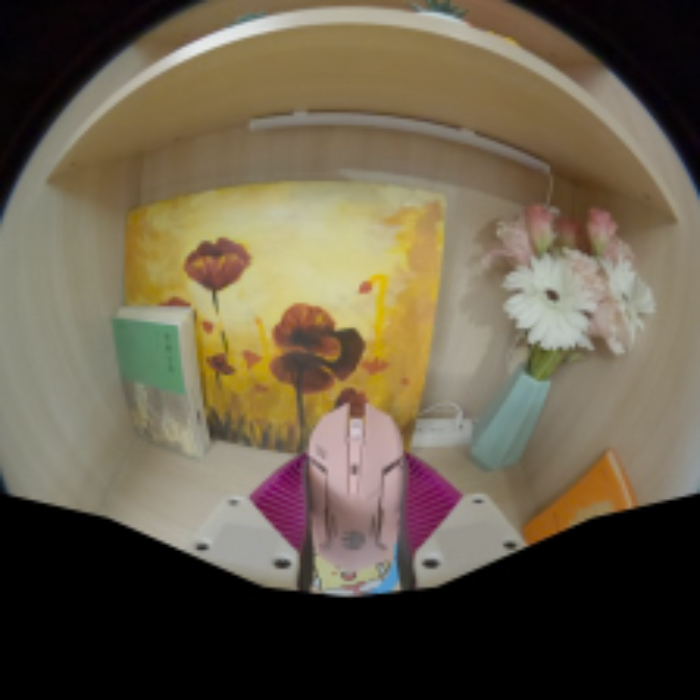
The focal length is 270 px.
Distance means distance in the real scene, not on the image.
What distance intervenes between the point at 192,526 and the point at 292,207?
1.497ft

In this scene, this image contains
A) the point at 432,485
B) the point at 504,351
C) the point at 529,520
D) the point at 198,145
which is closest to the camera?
the point at 432,485

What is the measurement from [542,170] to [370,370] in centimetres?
37.9

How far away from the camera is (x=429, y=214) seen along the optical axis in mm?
284

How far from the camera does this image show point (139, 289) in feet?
1.12

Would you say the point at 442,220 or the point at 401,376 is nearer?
the point at 442,220

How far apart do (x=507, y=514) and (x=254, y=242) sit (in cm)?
54.8

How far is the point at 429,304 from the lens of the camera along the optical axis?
32.2 cm

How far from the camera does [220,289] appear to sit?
13.12 inches

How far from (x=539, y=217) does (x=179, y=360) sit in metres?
0.48

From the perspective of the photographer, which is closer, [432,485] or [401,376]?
[432,485]

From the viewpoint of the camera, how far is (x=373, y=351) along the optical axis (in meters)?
0.35

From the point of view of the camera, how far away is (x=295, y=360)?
360 millimetres

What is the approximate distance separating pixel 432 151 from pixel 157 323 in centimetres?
44.3

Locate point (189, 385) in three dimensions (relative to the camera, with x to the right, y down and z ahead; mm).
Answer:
(-237, 54, 349)

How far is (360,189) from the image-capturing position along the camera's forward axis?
280 millimetres

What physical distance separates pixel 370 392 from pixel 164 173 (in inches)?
19.33

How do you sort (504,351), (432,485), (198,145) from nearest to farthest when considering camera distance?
1. (432,485)
2. (198,145)
3. (504,351)

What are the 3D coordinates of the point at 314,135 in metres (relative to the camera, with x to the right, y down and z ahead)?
(-0.049, -0.285, 0.280)

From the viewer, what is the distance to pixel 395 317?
1.084ft

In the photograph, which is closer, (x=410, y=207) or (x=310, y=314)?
(x=410, y=207)

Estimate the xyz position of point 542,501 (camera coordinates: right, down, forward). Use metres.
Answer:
(0.320, 0.255, 0.312)

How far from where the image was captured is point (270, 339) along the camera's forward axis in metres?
0.35
